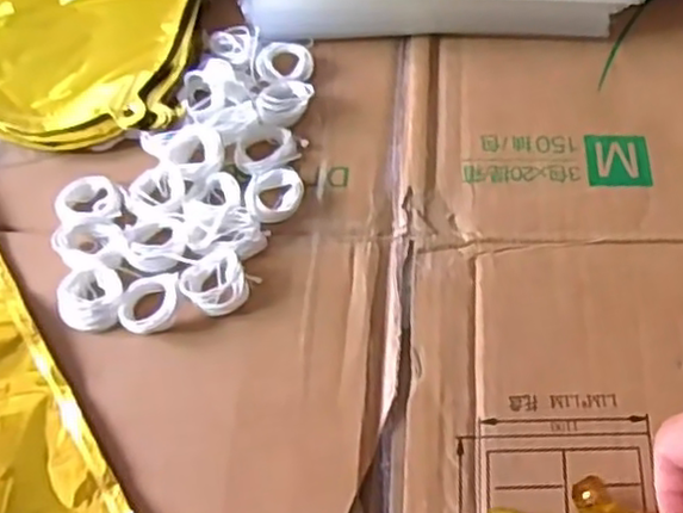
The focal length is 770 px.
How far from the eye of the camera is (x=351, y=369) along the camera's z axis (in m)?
0.36

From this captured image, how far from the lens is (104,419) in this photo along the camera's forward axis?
0.36 meters

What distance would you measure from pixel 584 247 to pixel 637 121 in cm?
8.8

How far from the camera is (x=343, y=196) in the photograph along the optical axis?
1.308 feet

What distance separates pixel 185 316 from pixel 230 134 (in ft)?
0.31

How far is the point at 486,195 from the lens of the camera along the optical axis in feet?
1.26

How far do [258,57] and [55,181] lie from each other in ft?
0.39

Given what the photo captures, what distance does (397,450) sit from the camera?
0.34 m

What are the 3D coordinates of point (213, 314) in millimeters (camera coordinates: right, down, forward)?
(-54, 25, 372)

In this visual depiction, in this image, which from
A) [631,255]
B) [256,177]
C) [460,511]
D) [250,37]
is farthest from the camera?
[250,37]

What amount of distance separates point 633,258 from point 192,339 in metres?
0.21

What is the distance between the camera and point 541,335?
345mm

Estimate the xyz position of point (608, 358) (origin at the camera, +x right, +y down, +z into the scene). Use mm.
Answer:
(120, 47, 335)

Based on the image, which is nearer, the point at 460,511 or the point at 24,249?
the point at 460,511

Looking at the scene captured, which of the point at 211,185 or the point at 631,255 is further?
the point at 211,185

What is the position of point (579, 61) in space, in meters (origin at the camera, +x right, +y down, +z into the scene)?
(0.136, -0.112, 0.418)

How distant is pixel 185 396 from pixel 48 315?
7.5 centimetres

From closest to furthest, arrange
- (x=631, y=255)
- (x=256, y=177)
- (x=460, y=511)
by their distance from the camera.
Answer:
1. (x=460, y=511)
2. (x=631, y=255)
3. (x=256, y=177)

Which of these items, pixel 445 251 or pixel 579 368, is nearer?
pixel 579 368

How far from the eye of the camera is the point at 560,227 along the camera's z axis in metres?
0.37

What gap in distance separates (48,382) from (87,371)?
0.01 m

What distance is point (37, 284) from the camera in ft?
1.31

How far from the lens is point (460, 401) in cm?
33.9
